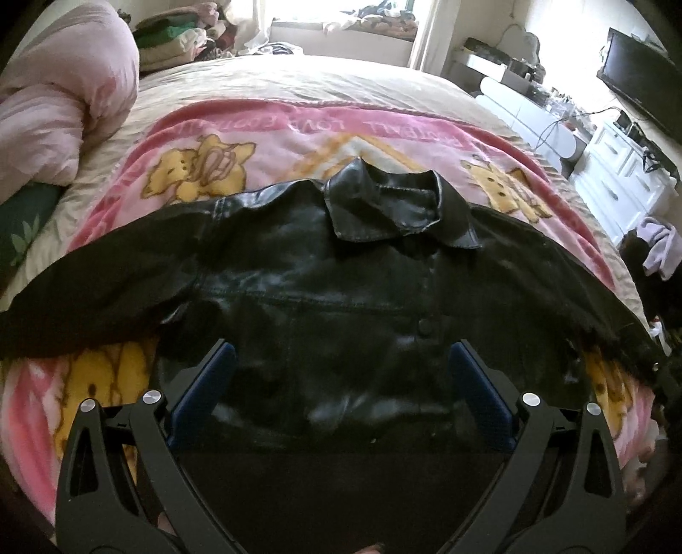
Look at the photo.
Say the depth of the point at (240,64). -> ~95.1 cm
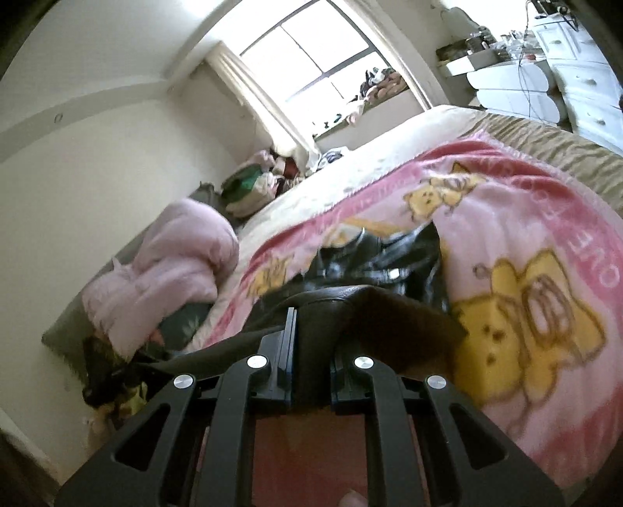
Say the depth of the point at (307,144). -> ~264.6 cm
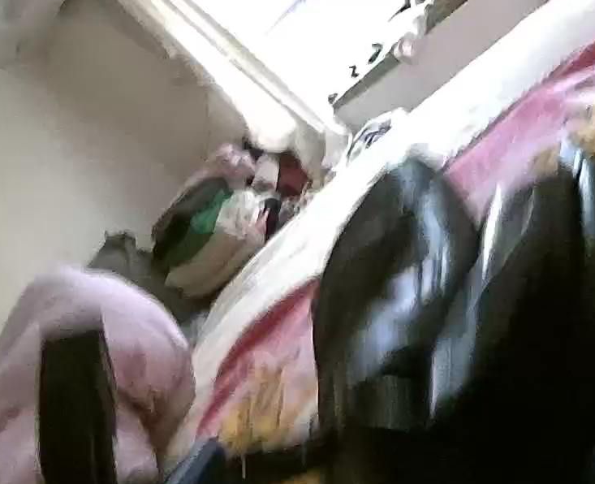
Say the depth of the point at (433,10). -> ~255.4 cm
